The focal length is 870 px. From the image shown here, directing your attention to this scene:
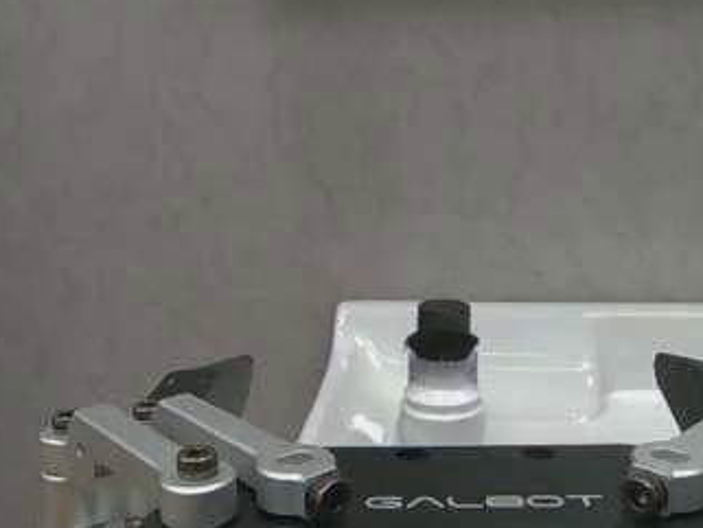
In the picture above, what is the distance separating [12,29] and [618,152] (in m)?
0.502

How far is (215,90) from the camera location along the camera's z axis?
0.694 m

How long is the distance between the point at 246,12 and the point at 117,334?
0.296m

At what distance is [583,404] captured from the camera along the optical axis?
2.148 ft

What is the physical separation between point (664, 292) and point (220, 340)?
37.4cm

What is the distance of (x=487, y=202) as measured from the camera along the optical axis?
69.1 cm

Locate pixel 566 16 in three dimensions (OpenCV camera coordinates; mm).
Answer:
(168, -193, 646)

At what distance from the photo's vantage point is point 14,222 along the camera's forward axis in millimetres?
741

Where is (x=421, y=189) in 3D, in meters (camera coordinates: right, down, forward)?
(0.058, -0.061, 0.695)

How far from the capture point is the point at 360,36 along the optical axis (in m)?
0.669

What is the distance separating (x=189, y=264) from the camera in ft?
2.410

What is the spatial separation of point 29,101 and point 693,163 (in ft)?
1.780

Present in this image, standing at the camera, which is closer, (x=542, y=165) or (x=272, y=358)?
(x=542, y=165)

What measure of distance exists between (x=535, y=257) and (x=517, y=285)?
2.8 cm

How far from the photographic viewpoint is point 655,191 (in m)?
0.673

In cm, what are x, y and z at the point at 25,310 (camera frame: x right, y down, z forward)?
(-27.8, 3.8, 76.3)

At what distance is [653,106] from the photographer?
0.656 meters

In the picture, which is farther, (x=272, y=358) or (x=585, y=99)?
(x=272, y=358)

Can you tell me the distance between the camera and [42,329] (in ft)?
2.513

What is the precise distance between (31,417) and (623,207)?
0.541 m

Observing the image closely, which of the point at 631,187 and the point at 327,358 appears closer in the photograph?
the point at 631,187
